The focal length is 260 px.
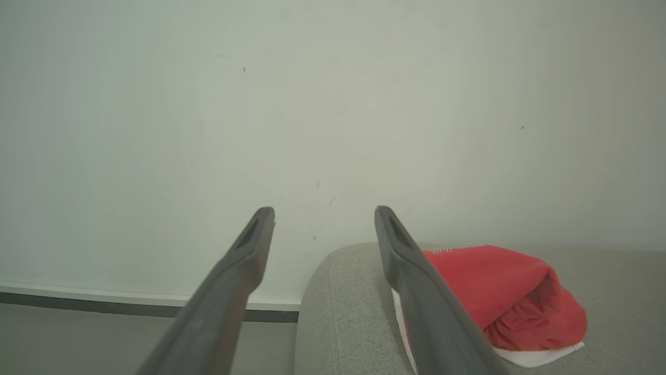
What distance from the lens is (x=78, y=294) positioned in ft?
1.85

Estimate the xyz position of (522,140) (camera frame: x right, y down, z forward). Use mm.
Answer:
(395, -143, 514)

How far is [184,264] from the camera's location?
1.867 ft

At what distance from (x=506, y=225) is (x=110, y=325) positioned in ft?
3.18

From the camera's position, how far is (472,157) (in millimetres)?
524

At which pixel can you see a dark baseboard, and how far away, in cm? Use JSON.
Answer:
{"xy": [130, 308], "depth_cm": 59.8}

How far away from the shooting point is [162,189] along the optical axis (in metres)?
0.50

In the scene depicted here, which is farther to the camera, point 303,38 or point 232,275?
point 303,38

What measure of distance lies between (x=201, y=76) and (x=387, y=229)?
48.9 centimetres

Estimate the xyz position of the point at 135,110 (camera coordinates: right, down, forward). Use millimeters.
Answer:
(-366, -180, 447)

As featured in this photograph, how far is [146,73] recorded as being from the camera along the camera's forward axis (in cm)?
42.6

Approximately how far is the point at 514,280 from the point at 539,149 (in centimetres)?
47.8

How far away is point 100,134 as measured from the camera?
1.497 feet

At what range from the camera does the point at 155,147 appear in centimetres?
47.3

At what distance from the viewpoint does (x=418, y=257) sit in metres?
0.08

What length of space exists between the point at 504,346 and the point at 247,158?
479 mm

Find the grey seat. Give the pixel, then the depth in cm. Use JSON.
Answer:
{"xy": [343, 312], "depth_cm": 29.5}

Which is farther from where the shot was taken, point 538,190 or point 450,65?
point 538,190

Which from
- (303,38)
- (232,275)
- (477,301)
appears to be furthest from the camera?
(303,38)
